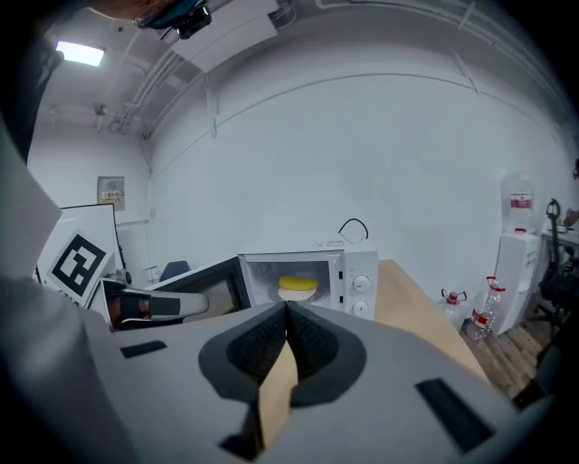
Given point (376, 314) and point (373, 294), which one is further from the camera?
point (376, 314)

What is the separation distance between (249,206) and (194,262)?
98.4 cm

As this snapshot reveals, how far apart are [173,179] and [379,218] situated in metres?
2.125

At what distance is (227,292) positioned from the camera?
0.376 m

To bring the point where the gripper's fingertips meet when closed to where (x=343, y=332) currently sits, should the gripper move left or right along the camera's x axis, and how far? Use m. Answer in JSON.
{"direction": "right", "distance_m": 0.035}

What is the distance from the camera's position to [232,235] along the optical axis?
43.02 inches

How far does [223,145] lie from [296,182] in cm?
78.8

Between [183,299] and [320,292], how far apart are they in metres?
0.432

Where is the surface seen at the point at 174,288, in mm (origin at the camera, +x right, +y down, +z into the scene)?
(-257, 126, 236)

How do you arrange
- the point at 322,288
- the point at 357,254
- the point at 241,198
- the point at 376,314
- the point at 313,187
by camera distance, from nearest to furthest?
the point at 357,254, the point at 376,314, the point at 322,288, the point at 313,187, the point at 241,198

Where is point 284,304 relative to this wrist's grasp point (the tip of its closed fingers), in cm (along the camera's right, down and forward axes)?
(0.3, 0.4, -0.7)

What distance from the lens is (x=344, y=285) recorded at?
30.7cm

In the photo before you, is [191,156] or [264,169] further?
[191,156]

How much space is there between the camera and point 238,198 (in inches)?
40.40

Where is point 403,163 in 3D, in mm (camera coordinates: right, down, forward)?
(692, -419, 641)

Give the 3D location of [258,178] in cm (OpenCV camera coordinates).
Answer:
(-23.3, -39.7, 95.1)

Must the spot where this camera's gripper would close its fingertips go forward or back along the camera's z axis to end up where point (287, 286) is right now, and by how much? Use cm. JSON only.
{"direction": "forward", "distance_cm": 36.9}

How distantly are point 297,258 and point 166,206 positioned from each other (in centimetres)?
198.6

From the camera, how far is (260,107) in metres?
0.873

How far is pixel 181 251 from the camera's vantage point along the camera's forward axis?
1380 millimetres

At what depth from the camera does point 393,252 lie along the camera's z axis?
0.738 meters

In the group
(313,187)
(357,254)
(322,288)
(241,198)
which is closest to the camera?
(357,254)

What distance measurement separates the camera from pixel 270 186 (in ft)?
3.047

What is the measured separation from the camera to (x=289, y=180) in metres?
0.883

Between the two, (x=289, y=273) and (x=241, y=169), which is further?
(x=241, y=169)

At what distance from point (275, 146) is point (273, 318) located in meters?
1.045

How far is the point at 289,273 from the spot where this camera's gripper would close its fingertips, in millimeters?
558
